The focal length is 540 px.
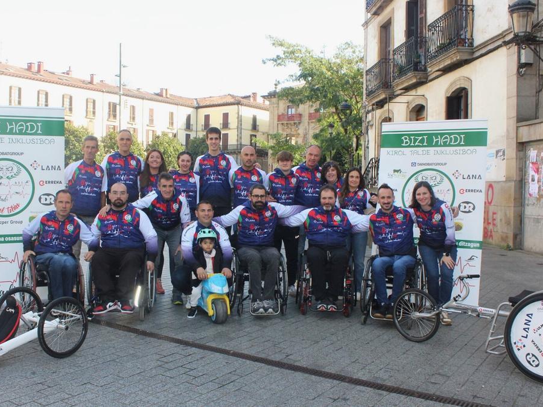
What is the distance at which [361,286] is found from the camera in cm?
624

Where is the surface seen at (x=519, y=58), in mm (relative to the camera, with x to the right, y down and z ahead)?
(5057, -2966, 11139)

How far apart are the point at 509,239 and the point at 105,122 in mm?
57541

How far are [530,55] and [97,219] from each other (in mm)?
9419

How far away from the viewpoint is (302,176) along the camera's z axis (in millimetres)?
6830

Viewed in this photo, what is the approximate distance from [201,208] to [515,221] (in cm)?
828

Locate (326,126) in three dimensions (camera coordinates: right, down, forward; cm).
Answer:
(256, -359, 2504)

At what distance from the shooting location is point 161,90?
71.7 metres

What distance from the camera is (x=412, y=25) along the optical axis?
16670mm

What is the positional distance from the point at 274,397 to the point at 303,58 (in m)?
22.9

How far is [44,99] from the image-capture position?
57.1m

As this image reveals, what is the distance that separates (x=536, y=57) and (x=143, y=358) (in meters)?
10.4

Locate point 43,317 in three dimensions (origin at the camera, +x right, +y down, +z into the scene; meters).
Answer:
(-1.80, 0.90, 4.17)

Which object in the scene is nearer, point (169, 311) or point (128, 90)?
point (169, 311)

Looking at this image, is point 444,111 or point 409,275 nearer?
point 409,275

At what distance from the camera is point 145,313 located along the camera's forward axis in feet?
19.3

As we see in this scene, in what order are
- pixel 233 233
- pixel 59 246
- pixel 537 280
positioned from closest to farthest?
pixel 59 246 → pixel 233 233 → pixel 537 280

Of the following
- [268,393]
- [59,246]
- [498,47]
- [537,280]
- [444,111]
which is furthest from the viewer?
[444,111]

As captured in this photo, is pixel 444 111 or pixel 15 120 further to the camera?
pixel 444 111

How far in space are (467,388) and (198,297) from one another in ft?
9.55

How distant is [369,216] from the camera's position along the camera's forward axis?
599 centimetres

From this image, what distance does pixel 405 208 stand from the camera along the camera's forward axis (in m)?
6.03

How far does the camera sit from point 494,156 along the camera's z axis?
12375mm
